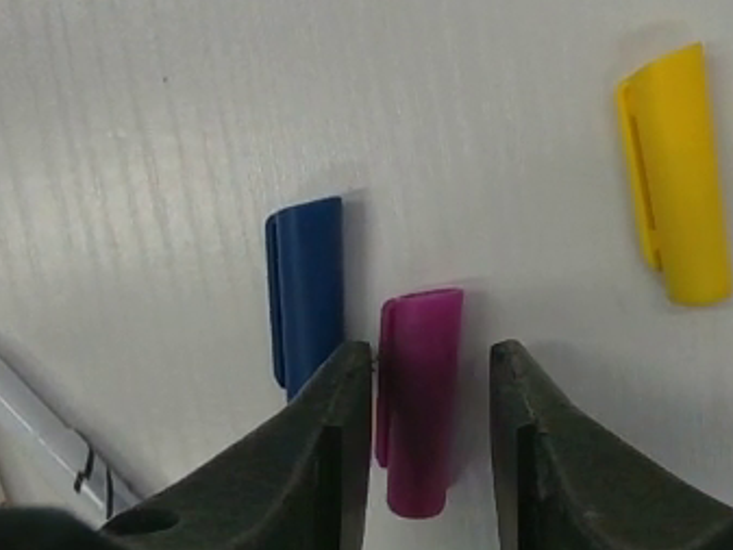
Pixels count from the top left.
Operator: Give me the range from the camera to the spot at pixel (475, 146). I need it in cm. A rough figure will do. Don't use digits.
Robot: fifteen centimetres
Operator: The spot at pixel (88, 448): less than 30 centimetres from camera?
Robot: yes
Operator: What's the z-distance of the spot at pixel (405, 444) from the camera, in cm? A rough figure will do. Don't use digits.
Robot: fifteen centimetres
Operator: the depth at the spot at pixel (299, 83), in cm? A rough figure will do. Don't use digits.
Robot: fifteen centimetres
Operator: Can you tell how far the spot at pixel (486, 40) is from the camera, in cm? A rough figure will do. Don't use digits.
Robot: fourteen centimetres
